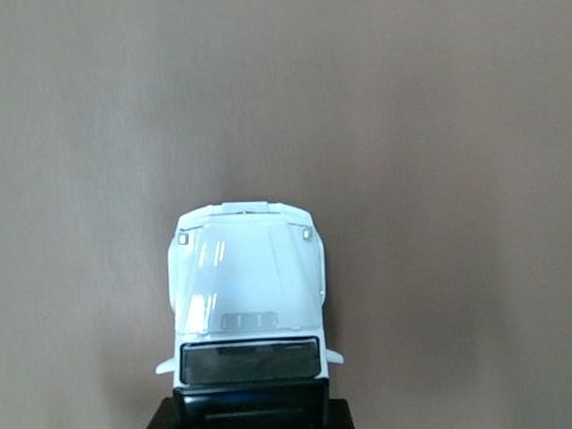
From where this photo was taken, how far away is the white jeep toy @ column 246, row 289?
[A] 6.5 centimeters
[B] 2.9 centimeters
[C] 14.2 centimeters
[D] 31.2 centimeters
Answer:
C
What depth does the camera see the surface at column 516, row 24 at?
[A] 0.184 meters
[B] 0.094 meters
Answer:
A
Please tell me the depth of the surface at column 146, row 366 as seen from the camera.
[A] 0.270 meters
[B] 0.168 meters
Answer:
B
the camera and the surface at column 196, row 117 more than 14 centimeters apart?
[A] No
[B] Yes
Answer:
B
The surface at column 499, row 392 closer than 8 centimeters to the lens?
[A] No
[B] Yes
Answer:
A
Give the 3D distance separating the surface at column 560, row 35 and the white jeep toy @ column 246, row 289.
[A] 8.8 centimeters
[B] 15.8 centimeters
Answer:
B
